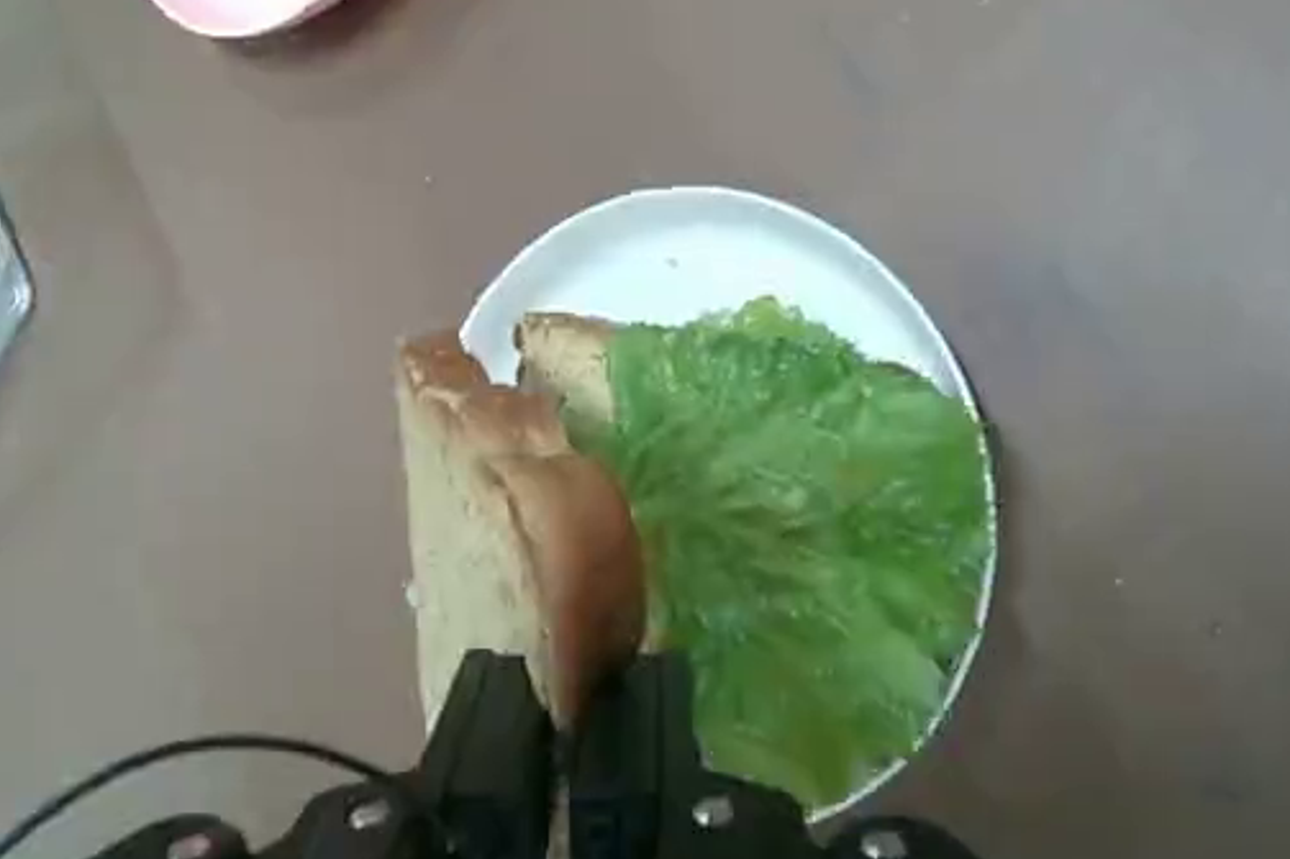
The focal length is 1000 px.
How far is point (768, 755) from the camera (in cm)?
23.2
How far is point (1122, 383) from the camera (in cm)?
24.2
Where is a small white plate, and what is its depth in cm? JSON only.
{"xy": [650, 255], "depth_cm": 30.3}
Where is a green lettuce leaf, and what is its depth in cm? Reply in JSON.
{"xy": [798, 473], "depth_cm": 23.5}
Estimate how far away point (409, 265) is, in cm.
36.7
